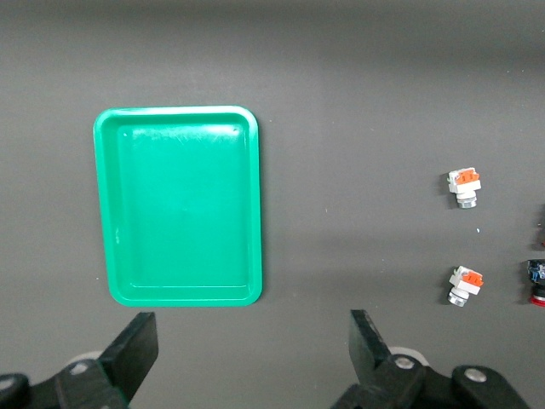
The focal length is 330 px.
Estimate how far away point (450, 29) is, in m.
0.513
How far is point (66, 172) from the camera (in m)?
0.563
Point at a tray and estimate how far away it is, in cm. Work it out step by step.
Pixel: (179, 168)
Edges: (175, 107), (180, 306)
Apparent size = sqrt((180 - 175)^2 + (306 - 107)^2) = 199 px
Real size: about 33.0 cm
Distance from the camera = focal length * real size / apparent size = 330 * 33.0 / 199 = 54.7 cm
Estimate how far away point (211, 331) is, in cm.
60.2
